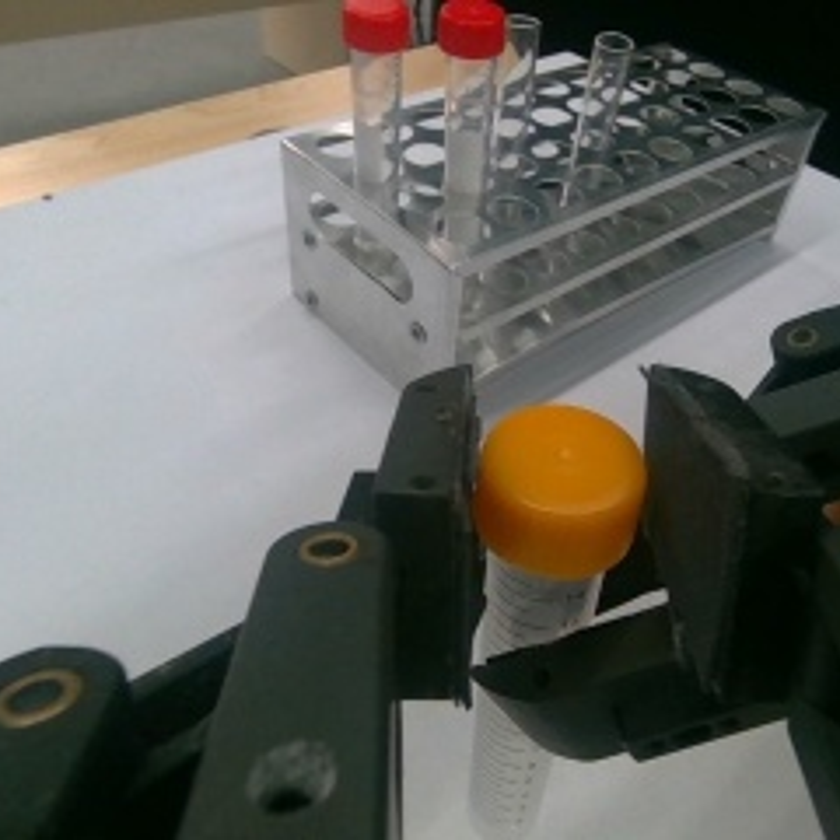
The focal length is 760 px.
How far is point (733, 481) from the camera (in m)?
0.075
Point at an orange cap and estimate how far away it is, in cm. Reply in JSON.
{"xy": [561, 474], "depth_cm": 9.6}
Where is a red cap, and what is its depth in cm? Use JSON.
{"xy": [474, 43], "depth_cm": 23.3}
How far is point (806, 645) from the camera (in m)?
0.074
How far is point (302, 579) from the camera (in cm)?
6.7
